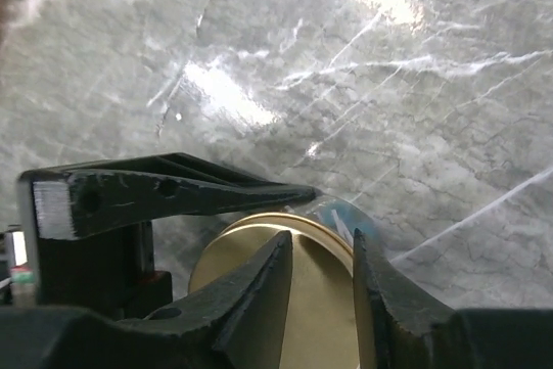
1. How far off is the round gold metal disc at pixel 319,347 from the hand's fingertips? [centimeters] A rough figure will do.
The gap from the gripper tips to the round gold metal disc at pixel 319,347 is around 5cm.
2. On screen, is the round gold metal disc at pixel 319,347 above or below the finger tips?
The round gold metal disc at pixel 319,347 appears below the finger tips in the picture.
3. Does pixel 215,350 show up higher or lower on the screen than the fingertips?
In the 2D image, pixel 215,350 appears lower than the fingertips.
